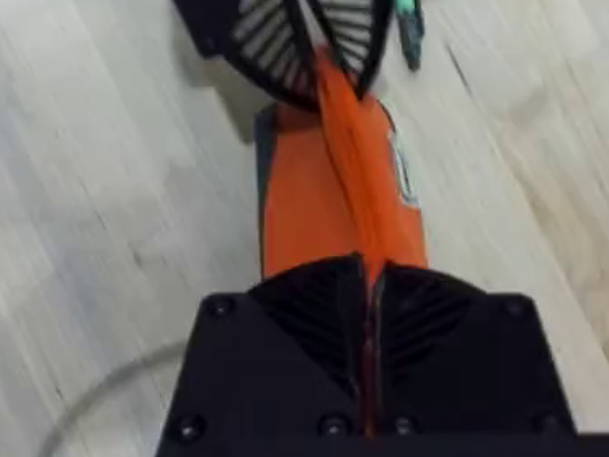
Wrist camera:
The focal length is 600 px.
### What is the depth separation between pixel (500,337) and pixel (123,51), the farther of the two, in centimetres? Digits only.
20.0

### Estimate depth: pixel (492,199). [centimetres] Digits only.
34.2

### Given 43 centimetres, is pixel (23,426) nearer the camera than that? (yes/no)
Yes.

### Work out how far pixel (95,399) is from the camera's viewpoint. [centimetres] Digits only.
32.3

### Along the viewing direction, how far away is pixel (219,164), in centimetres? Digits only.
33.7

